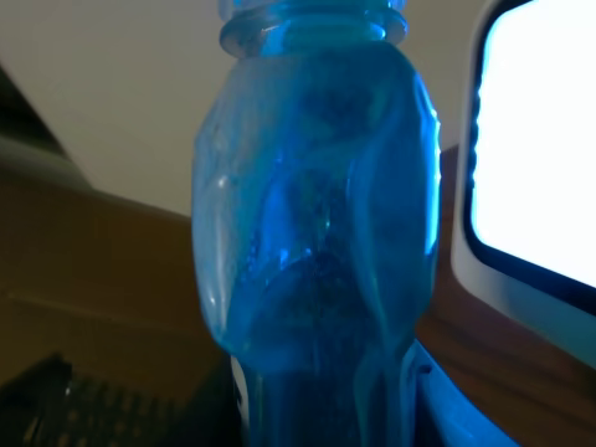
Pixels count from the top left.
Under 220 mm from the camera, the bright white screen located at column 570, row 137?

yep

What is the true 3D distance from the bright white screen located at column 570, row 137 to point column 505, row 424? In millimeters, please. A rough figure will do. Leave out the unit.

138

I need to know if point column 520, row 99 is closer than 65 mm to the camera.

nope

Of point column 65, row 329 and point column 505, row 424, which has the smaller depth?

point column 505, row 424

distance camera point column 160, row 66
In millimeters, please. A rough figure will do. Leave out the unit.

298

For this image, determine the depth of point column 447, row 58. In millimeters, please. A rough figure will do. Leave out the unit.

203

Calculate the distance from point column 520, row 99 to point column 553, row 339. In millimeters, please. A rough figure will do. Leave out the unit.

68

